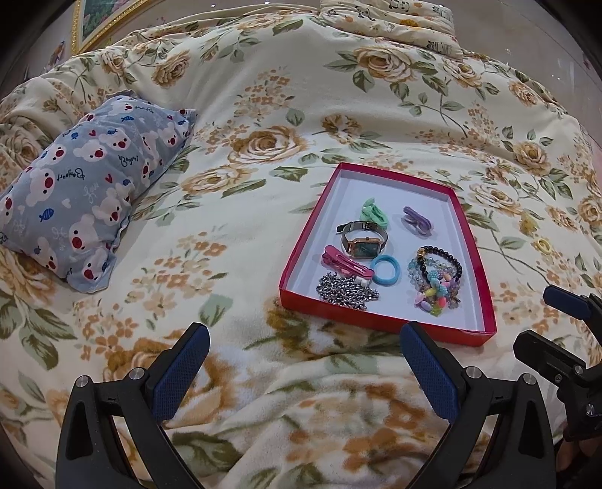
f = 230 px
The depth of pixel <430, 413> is 12.8cm.
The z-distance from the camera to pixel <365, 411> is 14.2cm.
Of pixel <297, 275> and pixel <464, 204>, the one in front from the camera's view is pixel <297, 275>.
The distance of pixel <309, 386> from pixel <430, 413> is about 10.2cm.
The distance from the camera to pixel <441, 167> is 44.5cm.
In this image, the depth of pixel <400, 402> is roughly 14.1cm.
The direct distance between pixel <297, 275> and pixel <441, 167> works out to 44.9cm.
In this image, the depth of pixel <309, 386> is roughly 16.8cm.
